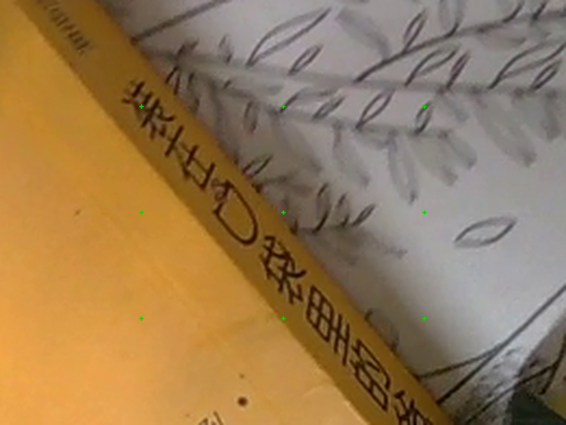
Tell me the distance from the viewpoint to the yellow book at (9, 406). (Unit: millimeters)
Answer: Looks like 102 mm.
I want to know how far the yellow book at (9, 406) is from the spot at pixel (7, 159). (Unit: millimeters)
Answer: Around 32 mm, point to point.
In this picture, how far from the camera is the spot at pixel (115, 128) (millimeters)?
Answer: Its depth is about 83 mm.
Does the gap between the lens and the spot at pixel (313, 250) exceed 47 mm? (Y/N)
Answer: Y.
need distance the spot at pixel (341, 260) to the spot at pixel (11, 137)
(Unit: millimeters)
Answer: That's roughly 39 mm.
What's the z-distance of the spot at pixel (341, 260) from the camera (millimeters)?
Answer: About 99 mm from the camera.
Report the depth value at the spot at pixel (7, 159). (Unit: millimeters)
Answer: It's about 88 mm away.
